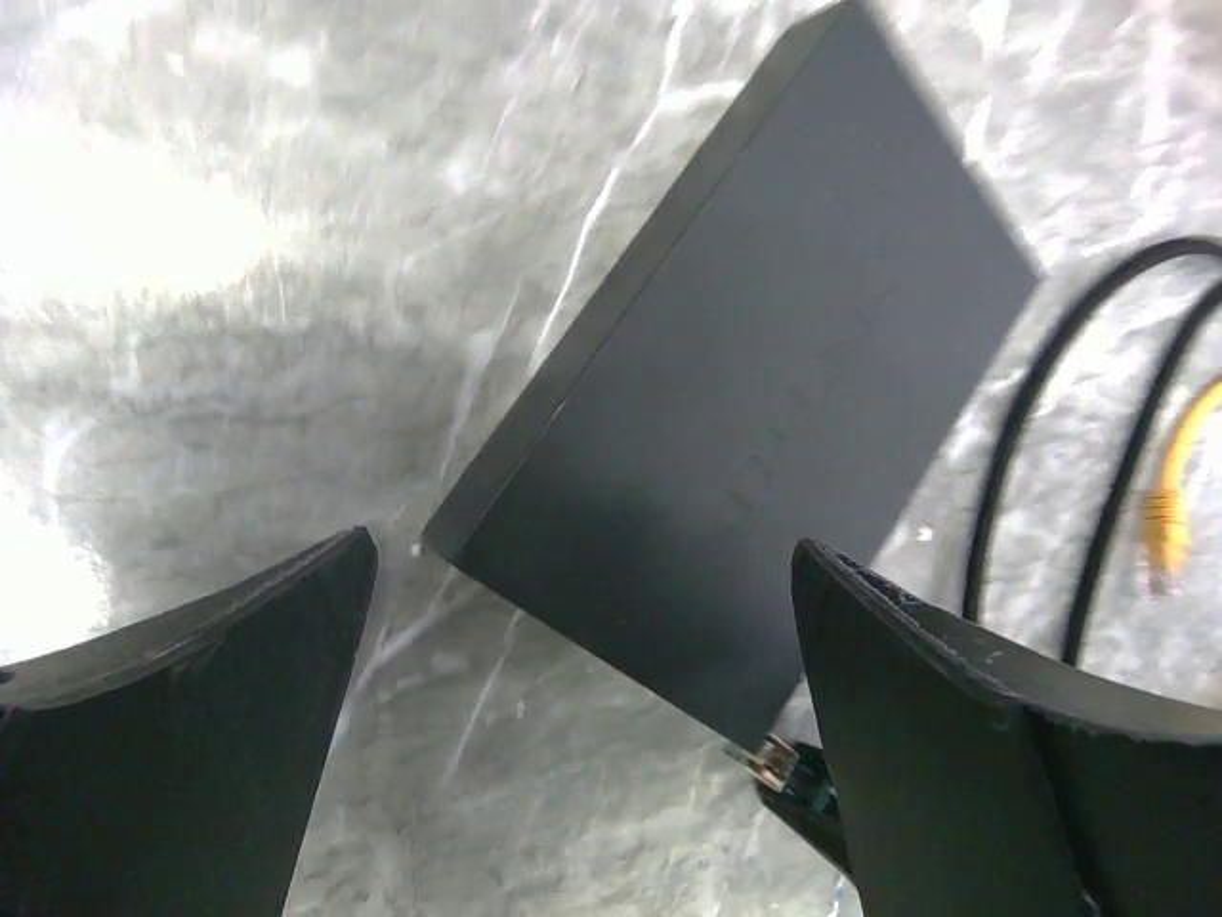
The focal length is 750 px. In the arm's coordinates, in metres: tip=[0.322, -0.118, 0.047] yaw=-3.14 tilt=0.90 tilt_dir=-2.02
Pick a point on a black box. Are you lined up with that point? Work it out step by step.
Black box: pixel (762, 383)
Spot straight below the gripper: (564, 545)
Offset right in the picture ≈ 0.049 m
Offset up in the picture ≈ 0.034 m
Picture right, in the arm's axes = (cos(yaw), sin(yaw)) = (cos(-3.14), sin(-3.14)) = (-1.000, -0.002)
Picture up, in the arm's axes = (-sin(yaw), cos(yaw)) = (0.002, -1.000)
Move = offset right × picture right + offset up × picture up = 0.049 × (-1.000, -0.002) + 0.034 × (0.002, -1.000) = (-0.049, -0.034) m
Target = tip + move = (0.322, -0.118) + (-0.049, -0.034) = (0.273, -0.152) m
Distance to move = √((-0.049)² + (-0.034)²) = 0.060 m
Lined up (within 0.02 m)? 0.060 ≥ 0.02, so no
